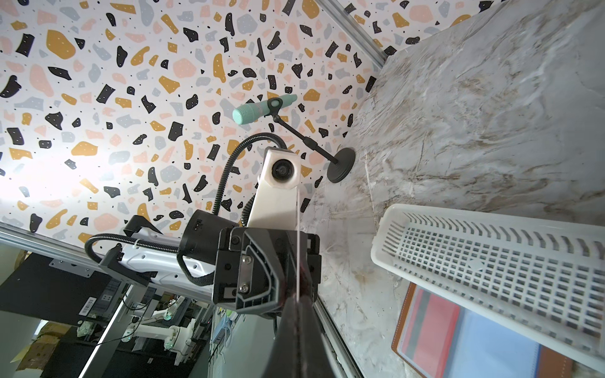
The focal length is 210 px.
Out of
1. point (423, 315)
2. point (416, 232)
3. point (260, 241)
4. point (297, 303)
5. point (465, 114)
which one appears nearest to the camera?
point (297, 303)

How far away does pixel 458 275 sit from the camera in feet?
0.94

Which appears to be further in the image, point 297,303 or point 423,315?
point 423,315

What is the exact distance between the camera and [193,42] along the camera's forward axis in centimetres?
62.9

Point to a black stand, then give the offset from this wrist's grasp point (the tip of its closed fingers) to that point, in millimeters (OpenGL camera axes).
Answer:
(341,166), offset (135, 112, -562)

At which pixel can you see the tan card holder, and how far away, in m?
[403, 313], 0.321 m

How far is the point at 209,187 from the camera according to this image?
71.9cm

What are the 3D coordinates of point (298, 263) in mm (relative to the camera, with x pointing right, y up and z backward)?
(0, -49, -148)

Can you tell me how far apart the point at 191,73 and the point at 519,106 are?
0.76 meters

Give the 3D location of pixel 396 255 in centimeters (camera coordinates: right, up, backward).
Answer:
(17.5, -11.3, -37.6)

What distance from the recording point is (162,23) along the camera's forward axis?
0.60m

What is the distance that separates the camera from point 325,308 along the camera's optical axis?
464 mm

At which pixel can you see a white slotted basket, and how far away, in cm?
(491,261), 26.2 cm

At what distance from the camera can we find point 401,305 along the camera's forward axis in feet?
1.08

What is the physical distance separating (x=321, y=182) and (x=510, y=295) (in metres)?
0.56

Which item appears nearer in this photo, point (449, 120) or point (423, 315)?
point (423, 315)

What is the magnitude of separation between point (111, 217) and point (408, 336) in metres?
0.82

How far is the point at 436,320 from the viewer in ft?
0.93

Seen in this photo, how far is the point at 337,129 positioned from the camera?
810mm

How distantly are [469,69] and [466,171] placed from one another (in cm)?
22.9
